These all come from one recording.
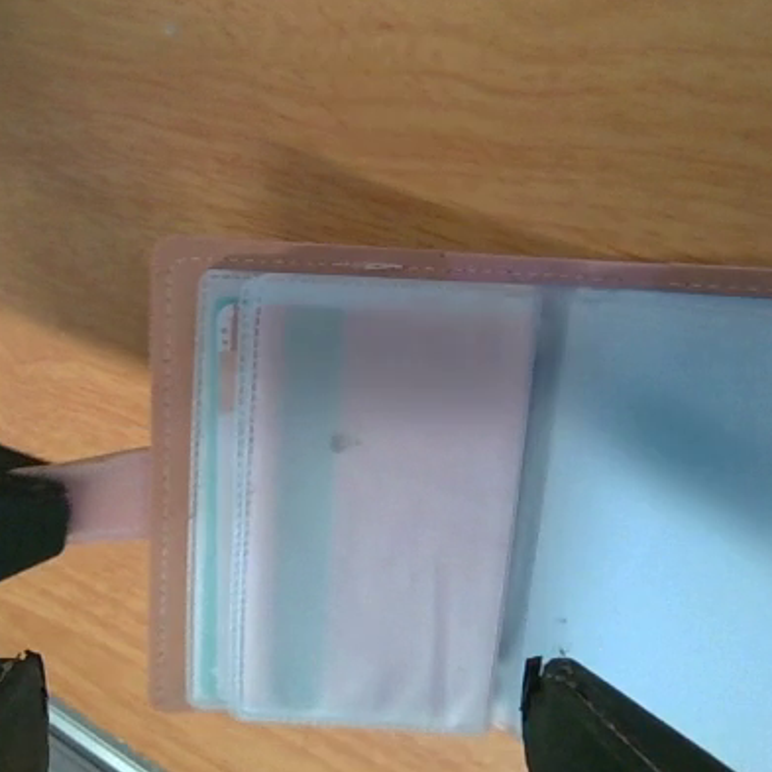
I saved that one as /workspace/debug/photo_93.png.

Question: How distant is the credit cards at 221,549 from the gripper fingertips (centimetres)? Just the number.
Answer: 6.3

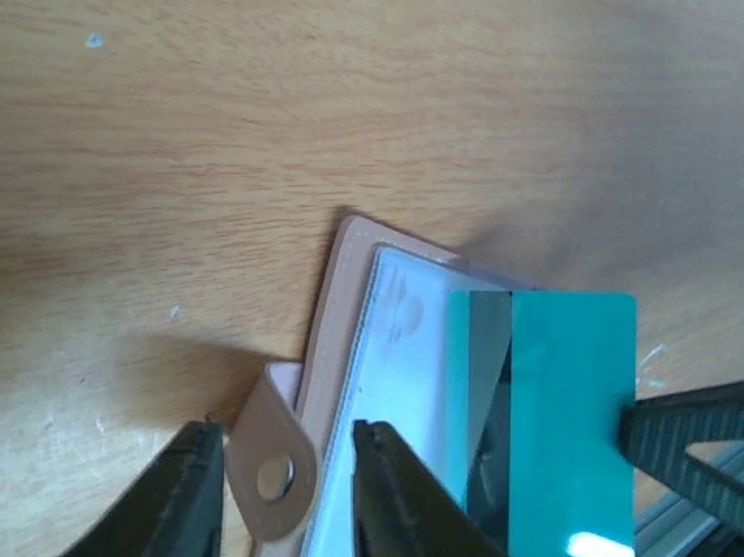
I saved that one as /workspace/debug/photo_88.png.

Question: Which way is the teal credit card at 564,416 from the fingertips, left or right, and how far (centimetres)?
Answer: right by 8.1

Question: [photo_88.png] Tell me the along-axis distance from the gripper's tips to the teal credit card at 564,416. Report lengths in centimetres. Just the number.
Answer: 6.9

